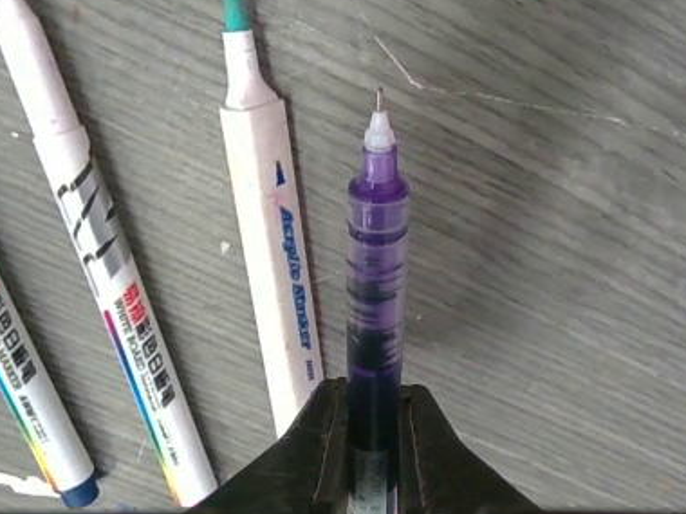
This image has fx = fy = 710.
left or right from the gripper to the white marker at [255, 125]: left
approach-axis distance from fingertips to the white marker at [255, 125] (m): 0.03
